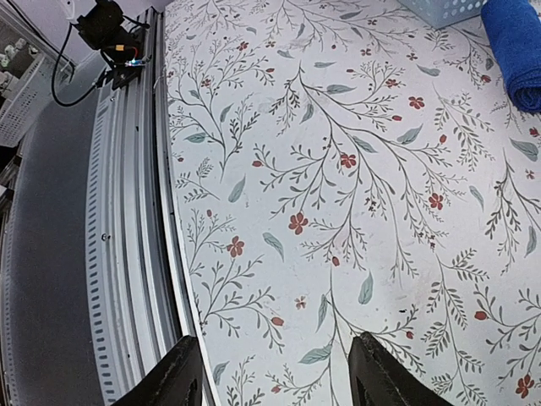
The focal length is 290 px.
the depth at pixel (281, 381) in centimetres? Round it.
21
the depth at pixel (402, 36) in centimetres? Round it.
28
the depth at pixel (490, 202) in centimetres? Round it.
20
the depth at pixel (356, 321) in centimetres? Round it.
21
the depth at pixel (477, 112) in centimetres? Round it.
22
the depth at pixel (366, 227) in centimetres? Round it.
23
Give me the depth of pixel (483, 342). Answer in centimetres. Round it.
16
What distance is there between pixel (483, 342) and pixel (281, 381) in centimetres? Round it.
17
